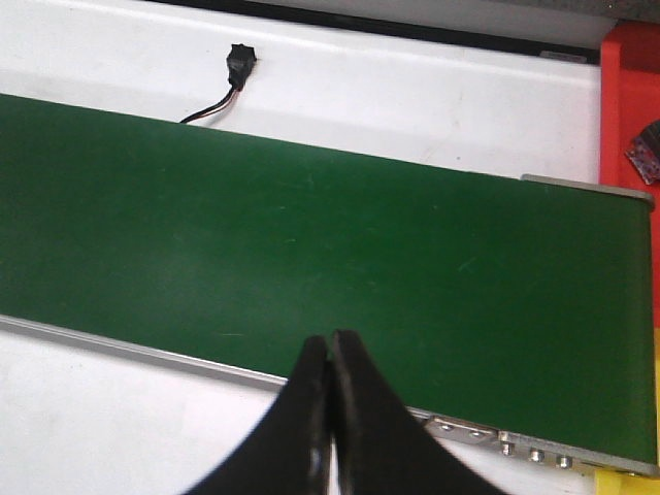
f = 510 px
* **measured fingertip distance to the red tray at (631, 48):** 0.426m.
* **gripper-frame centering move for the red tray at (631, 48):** 0.241m to the right / 0.067m up.
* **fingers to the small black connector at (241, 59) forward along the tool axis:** 0.367m.
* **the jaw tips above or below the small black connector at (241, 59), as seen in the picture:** Below.
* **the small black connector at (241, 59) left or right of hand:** Left.
